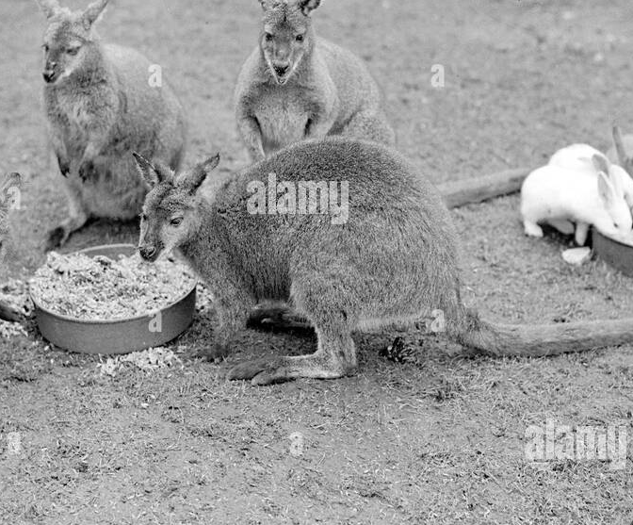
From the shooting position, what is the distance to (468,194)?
6.41 metres

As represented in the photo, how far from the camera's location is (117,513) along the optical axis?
428cm

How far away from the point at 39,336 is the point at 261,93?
4.97ft

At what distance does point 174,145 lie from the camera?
617 centimetres

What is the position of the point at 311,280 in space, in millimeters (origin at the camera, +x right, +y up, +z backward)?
(-20, -69, -4885)

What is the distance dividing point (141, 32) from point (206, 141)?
1757mm

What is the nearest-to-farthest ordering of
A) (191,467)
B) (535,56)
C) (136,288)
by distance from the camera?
(191,467), (136,288), (535,56)

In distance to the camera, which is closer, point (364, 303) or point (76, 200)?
point (364, 303)

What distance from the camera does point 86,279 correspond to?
18.2 feet

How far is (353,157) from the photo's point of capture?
198 inches

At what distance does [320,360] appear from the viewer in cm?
501

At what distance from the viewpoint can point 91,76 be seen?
5.88 meters

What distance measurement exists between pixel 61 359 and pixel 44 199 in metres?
1.57

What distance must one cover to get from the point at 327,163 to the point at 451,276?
669 mm

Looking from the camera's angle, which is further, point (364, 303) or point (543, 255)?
point (543, 255)

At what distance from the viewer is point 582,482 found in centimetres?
452

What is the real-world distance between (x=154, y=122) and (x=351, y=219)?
160cm

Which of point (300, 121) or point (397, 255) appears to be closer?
point (397, 255)

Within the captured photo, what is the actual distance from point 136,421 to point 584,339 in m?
1.86

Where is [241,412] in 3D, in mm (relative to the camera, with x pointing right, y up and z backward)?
(-288, -575, -4838)

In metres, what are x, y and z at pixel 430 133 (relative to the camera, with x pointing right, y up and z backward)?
(0.66, 0.75, -7.27)

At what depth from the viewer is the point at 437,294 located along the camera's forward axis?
16.3 feet

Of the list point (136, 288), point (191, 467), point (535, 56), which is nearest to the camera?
point (191, 467)
